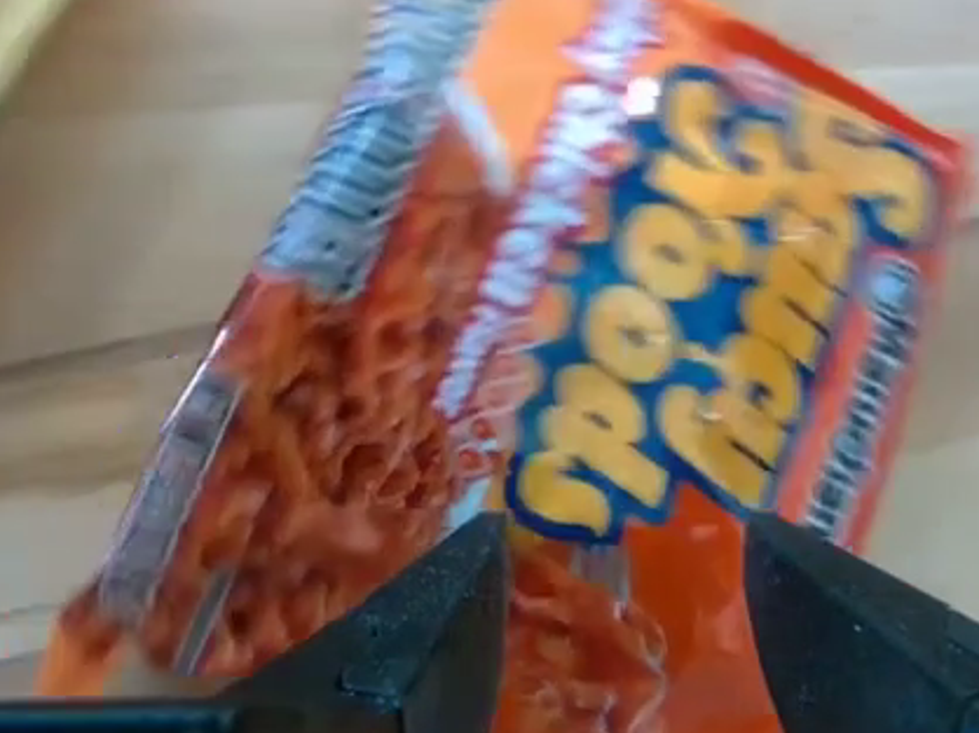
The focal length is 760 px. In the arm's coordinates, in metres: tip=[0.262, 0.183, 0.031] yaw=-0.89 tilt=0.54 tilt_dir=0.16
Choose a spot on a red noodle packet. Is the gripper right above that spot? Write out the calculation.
Red noodle packet: at (577, 357)
Where the gripper would land: (629, 544)
Gap right in the picture: about -0.009 m
Gap up in the picture: about 0.027 m
Picture right, in the arm's axes = (cos(yaw), sin(yaw)) = (cos(-0.89), sin(-0.89)) = (0.629, -0.777)
Picture up, in the arm's axes = (-sin(yaw), cos(yaw)) = (0.777, 0.629)
Move = gap right * picture right + gap up * picture up = -0.009 * (0.629, -0.777) + 0.027 * (0.777, 0.629) = (0.015, 0.024) m
Target = tip + move = (0.262, 0.183) + (0.015, 0.024) = (0.277, 0.207) m
Length of the move = sqrt(0.015^2 + 0.024^2) = 0.028 m
Lined up (within 0.02 m)? 0.028 >= 0.02, so no
